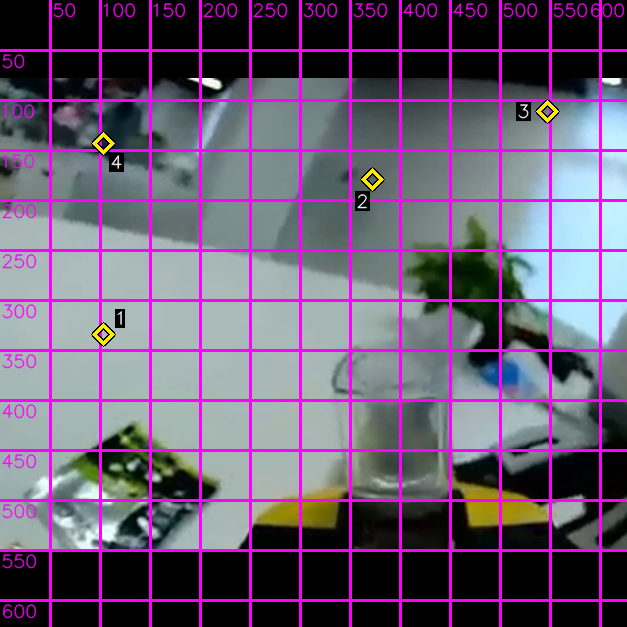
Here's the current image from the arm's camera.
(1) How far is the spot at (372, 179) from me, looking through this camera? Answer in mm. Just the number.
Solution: 3041
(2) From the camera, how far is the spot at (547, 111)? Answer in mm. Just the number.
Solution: 2076
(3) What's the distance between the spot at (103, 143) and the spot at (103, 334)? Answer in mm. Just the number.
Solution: 3870
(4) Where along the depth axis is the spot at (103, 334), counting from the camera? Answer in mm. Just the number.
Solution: 491
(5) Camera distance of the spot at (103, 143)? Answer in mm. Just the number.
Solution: 3295
